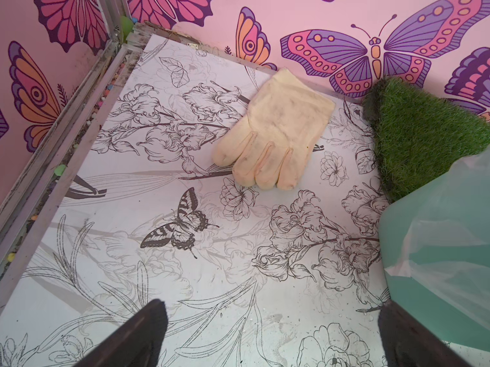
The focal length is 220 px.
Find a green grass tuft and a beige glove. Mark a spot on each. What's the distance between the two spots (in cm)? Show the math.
Green grass tuft: at (427, 132), depth ≈ 43.6 cm
Beige glove: at (270, 141), depth ≈ 36.0 cm
Difference in the image plane ≈ 31.7 cm
Depth difference = 43.6 − 36.0 = 7.6 cm
Distance = √(difference in the image plane² + depth difference²) = √(31.7² + 7.6²) = 32.6 cm
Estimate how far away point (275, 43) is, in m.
0.42
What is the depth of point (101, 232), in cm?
25.6
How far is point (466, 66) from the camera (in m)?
0.42
